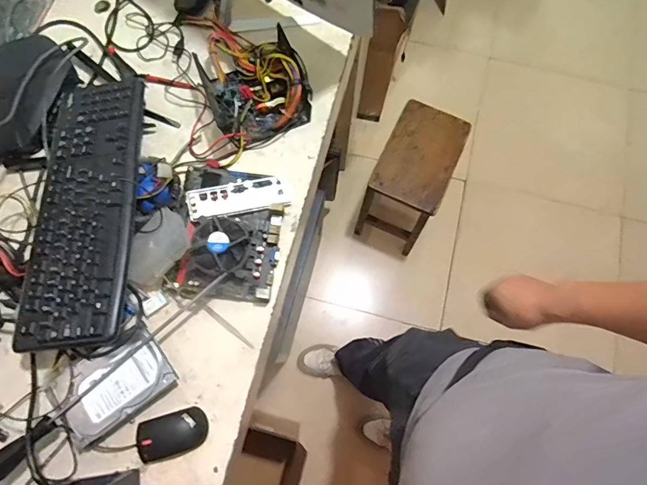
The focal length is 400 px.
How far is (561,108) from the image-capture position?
1.635 metres

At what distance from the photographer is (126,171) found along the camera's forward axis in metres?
0.605

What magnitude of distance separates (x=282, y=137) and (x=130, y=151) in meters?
0.248

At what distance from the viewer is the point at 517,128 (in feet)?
5.518

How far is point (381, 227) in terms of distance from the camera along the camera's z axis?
1405mm

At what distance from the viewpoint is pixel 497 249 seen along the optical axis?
1.830 meters

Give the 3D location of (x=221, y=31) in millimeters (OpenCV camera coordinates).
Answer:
(-175, -361, 684)

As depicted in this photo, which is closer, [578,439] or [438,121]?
[578,439]

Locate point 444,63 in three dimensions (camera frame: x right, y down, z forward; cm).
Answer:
(51.3, -75.6, 170.6)

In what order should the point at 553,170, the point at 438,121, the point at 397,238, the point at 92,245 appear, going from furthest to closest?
the point at 553,170 → the point at 397,238 → the point at 438,121 → the point at 92,245

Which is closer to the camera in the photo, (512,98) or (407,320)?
(407,320)

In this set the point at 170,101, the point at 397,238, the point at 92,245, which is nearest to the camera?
the point at 92,245

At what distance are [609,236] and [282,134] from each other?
1.493 meters

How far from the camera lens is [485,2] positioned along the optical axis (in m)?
1.773

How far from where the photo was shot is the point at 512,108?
1.671 metres

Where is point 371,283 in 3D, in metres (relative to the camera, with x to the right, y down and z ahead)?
(0.179, 0.156, 1.517)

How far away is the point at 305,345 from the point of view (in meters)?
1.372

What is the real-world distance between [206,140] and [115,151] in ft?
0.481

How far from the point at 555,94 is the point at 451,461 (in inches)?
68.07

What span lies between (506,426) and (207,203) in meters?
0.505

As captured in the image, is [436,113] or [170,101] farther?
[436,113]

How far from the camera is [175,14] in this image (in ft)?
2.455

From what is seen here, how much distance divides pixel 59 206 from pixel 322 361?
2.953 ft
